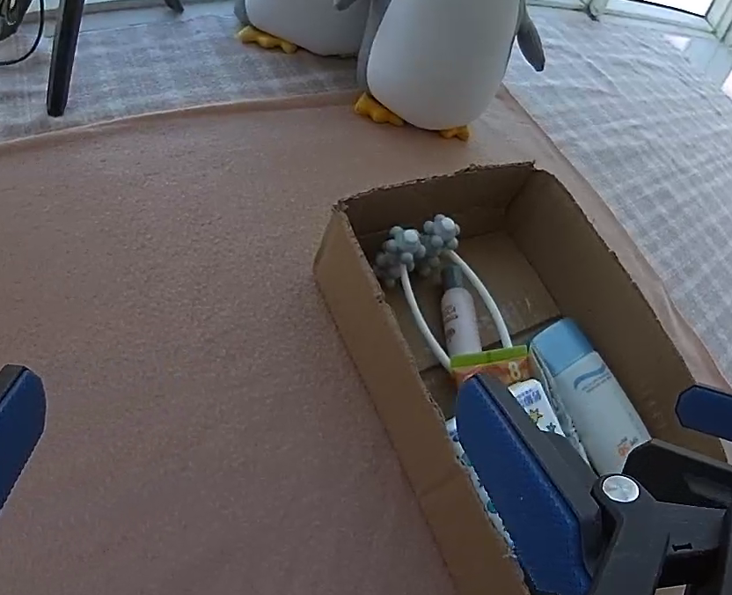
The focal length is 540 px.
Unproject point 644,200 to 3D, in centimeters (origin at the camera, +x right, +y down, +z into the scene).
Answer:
(29.4, -8.7, 50.5)

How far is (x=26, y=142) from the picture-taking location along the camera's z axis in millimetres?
315

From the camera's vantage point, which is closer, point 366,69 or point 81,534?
point 81,534

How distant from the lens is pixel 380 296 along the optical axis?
0.843 ft

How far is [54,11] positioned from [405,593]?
1.788 ft

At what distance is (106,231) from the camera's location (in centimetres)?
30.2

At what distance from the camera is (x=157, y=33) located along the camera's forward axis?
16.92 inches

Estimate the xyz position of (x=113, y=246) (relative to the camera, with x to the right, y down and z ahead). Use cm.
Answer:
(-15.1, -2.9, 29.9)

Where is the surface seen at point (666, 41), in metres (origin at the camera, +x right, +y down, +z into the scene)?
(0.632, -0.466, 0.880)

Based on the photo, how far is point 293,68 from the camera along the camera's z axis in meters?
0.451

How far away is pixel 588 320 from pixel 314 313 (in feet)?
0.611

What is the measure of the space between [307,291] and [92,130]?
0.642 ft

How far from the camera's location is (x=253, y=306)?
30.7cm

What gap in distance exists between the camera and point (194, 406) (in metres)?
0.266

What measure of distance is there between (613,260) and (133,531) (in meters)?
0.315

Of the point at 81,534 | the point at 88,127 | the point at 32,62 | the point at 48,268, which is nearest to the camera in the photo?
the point at 81,534

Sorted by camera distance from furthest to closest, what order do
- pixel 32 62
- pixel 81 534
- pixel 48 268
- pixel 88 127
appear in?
1. pixel 32 62
2. pixel 88 127
3. pixel 48 268
4. pixel 81 534

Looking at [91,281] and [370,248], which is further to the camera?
[370,248]

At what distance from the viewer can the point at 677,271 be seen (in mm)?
458

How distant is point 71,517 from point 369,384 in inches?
6.63

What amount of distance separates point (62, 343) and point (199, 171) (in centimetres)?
15.5

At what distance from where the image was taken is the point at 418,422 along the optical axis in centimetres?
25.2

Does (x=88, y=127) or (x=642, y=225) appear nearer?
(x=88, y=127)
